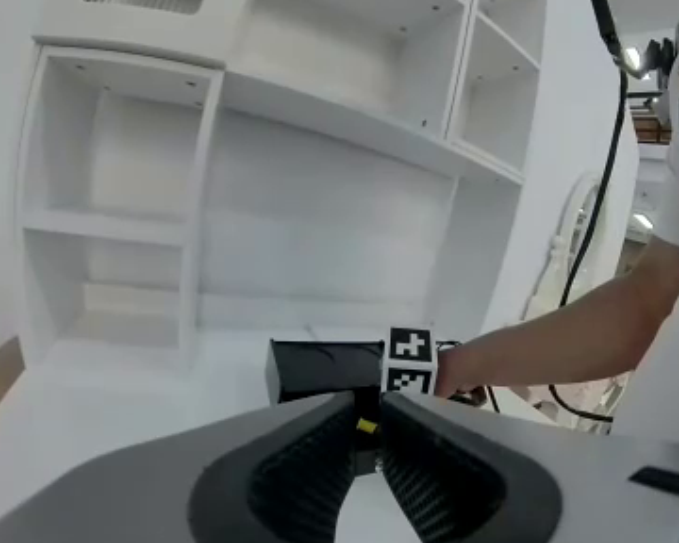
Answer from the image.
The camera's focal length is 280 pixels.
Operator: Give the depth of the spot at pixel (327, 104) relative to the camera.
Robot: Its depth is about 16.3 inches.
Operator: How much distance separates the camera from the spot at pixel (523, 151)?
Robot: I'd say 23.4 inches.
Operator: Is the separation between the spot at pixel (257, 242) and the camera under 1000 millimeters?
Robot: yes
